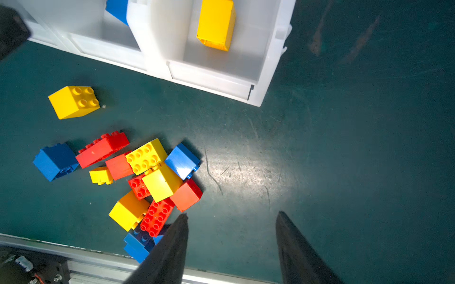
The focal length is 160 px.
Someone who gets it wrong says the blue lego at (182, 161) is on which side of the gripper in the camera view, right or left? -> Right.
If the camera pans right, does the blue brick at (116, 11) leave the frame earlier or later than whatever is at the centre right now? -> Earlier.
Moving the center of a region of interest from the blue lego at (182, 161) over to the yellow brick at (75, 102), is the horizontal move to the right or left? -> Left.
